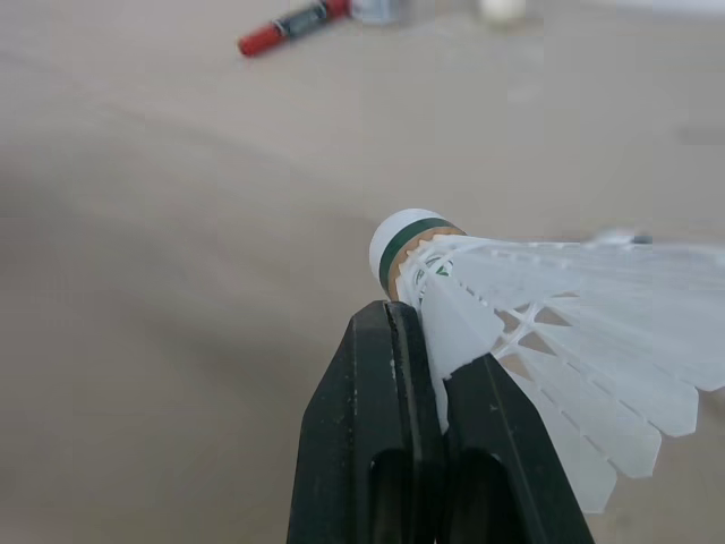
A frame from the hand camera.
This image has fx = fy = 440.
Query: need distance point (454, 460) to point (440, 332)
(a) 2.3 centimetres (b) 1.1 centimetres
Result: a
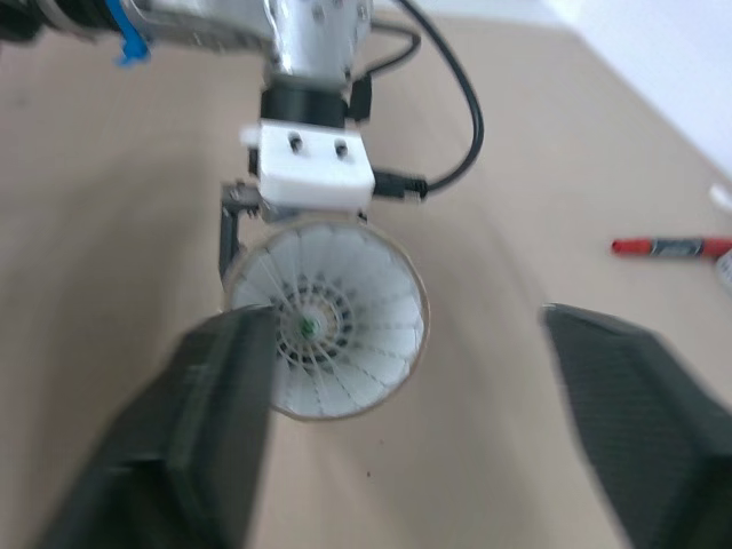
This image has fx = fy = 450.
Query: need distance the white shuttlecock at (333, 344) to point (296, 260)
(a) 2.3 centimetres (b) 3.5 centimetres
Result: b
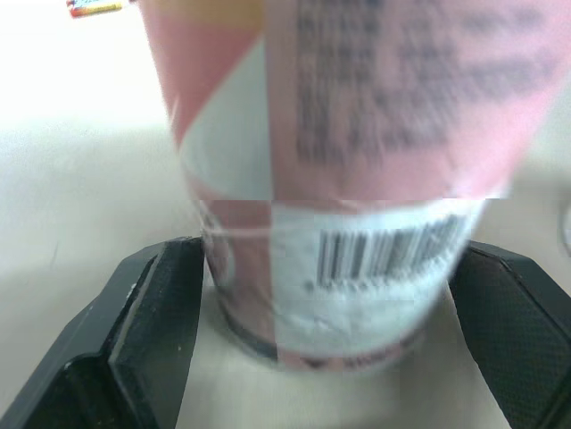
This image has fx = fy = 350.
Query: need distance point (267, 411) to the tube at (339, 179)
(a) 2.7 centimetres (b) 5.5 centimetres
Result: b
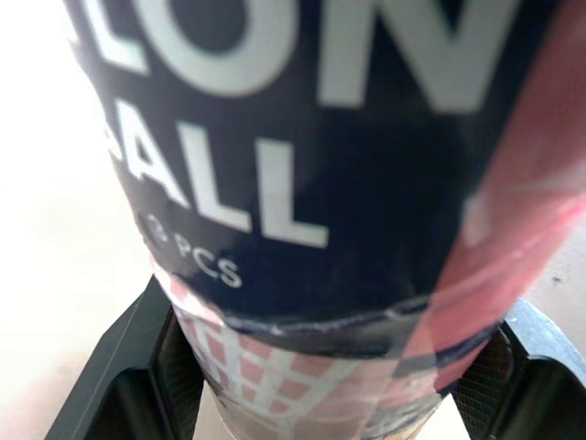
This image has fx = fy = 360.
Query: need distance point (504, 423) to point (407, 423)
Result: 1.7 centimetres
